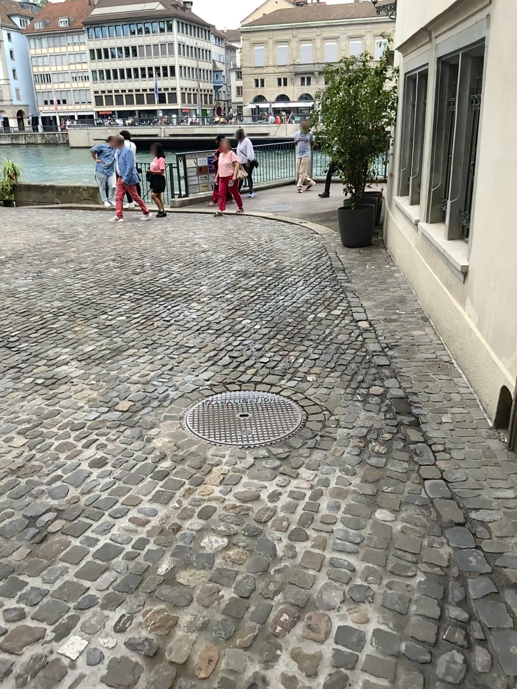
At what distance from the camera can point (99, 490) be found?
2.65 metres

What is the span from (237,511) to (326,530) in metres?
0.39

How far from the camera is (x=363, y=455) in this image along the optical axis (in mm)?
2943

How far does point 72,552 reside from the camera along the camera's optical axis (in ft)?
7.37

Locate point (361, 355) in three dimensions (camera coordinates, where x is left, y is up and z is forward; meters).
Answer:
(-0.75, -0.13, 4.18)

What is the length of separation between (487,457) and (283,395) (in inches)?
49.7

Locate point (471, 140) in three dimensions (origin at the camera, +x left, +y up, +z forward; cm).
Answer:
(-175, 162, 470)

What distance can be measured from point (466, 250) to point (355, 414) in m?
1.83

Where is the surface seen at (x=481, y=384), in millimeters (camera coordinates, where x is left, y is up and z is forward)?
(-1361, -291, 3473)

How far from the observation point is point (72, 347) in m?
4.45

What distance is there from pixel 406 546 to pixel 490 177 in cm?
226

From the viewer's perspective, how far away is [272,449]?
3012 millimetres

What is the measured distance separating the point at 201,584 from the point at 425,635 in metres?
0.78

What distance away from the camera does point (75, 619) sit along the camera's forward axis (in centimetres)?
193

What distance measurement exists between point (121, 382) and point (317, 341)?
1539 millimetres

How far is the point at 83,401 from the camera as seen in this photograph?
140 inches

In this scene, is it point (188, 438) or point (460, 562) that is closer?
point (460, 562)

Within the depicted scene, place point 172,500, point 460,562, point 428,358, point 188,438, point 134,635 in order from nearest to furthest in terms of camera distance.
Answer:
point 134,635 → point 460,562 → point 172,500 → point 188,438 → point 428,358

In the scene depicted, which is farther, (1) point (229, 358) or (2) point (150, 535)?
(1) point (229, 358)

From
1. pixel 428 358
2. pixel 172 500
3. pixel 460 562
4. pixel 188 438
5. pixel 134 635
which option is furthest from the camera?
pixel 428 358

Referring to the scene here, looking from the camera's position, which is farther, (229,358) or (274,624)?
(229,358)

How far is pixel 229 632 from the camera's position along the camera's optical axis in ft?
6.17

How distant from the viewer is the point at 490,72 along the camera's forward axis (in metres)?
3.31
